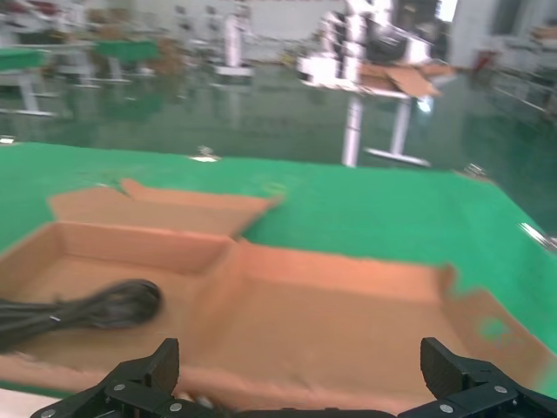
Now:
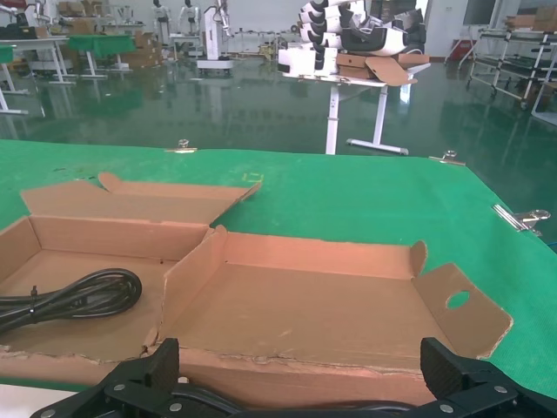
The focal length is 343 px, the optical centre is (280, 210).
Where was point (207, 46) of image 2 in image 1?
[227, 53]
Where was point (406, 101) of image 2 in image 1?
[425, 111]
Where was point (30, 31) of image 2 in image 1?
[60, 37]
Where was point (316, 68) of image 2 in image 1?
[337, 77]
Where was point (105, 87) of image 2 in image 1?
[128, 91]
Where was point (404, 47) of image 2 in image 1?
[427, 58]
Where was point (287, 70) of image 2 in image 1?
[308, 79]
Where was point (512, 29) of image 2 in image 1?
[538, 40]
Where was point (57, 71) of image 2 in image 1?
[83, 75]
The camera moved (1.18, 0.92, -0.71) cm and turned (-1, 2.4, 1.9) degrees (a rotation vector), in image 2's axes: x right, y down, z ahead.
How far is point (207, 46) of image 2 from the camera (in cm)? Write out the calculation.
In image 1: (227, 53)
Lens distortion: small
With the camera's turn undone = (227, 53) rotated by (1, -2.4, -1.9) degrees = (206, 47)
Parallax in x = 206 − 207 = -1 px, too small to triangulate
Depth by eye ≈ 489.6 cm
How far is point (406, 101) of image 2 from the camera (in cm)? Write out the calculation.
In image 1: (425, 111)
Lens distortion: small
With the camera's turn undone = (425, 111) rotated by (1, -2.4, -1.9) degrees = (406, 102)
Parallax in y = 102 − 101 = 1 px, too small to triangulate
Depth by eye ≈ 385.8 cm
